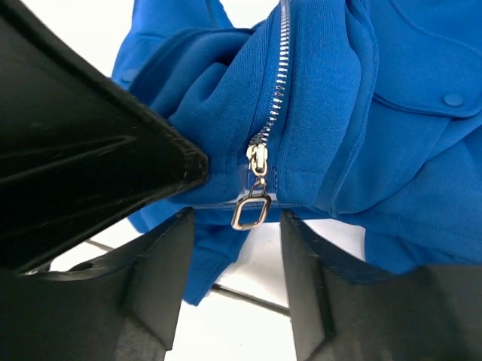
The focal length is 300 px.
Operator: From the camera's perspective, does the hand sit right or left of the zipper teeth located at [281, 67]?
Robot: Left
Operator: Which vertical direction in the frame gets the zipper teeth located at [281, 67] over to the slider located at [257, 160]?
Robot: Down
Operator: Relative to the gripper, is the slider located at [257, 160] on the left side?
Robot: No
